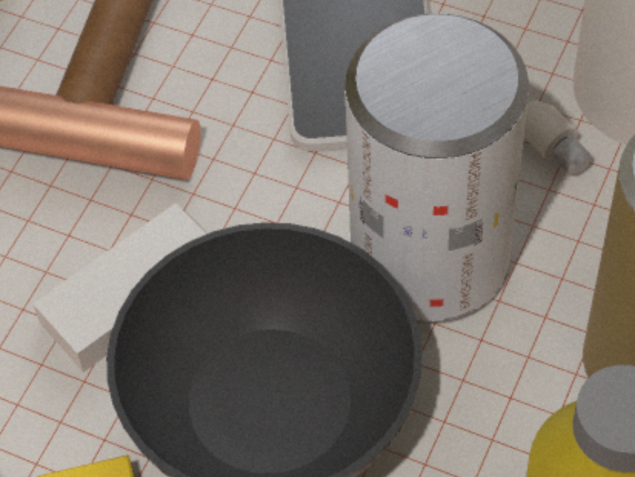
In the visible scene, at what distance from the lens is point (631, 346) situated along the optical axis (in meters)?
0.613

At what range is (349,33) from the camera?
75.9 cm

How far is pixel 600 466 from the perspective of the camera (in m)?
0.512

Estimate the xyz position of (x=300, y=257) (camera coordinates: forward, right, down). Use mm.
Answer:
(669, -7, 8)

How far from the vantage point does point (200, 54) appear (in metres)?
0.766

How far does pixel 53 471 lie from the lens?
651mm

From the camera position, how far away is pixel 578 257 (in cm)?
69.7

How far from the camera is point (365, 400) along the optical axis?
65.4 cm

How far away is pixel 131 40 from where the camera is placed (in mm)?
751

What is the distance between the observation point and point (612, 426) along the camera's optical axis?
0.502m

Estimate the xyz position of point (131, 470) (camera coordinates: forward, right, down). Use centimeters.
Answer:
(63.2, -7.1, 8.9)
